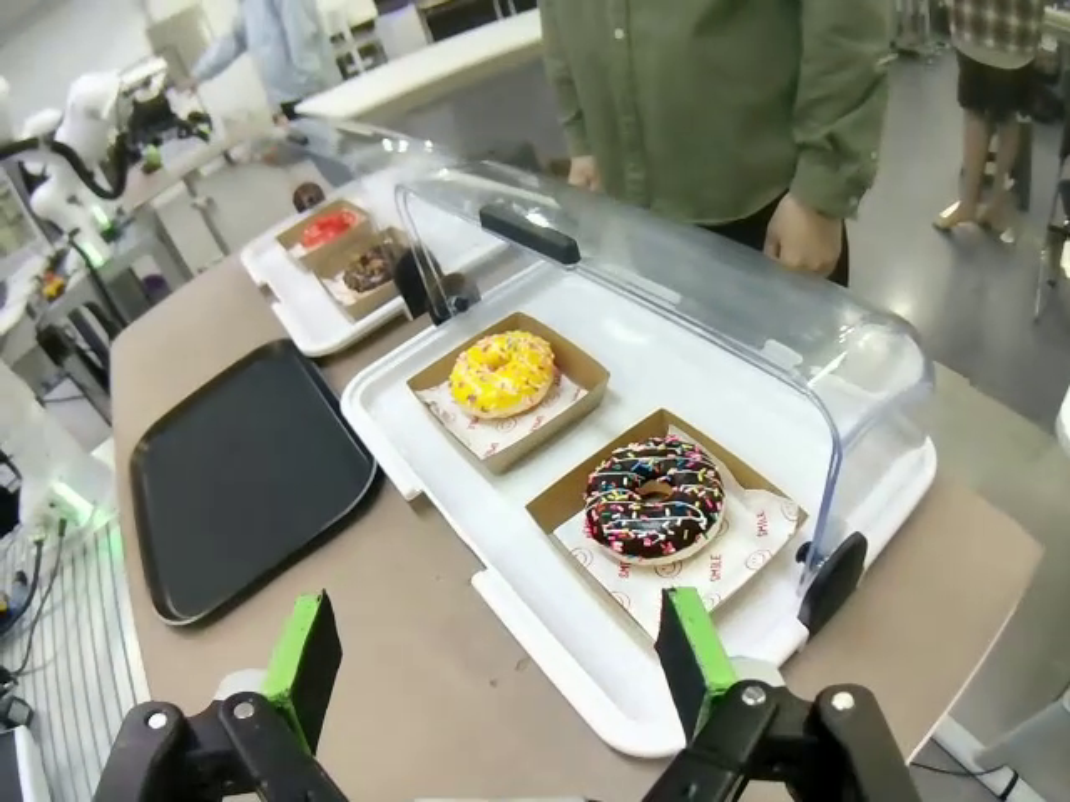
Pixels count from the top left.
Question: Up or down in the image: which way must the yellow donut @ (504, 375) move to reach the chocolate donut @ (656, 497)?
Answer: down

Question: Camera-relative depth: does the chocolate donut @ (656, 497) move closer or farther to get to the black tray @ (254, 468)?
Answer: farther

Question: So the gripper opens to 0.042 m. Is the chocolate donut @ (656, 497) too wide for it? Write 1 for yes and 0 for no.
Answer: 1

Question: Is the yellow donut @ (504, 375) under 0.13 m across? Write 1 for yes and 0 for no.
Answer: 1

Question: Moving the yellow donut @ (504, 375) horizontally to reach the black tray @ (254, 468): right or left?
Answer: left

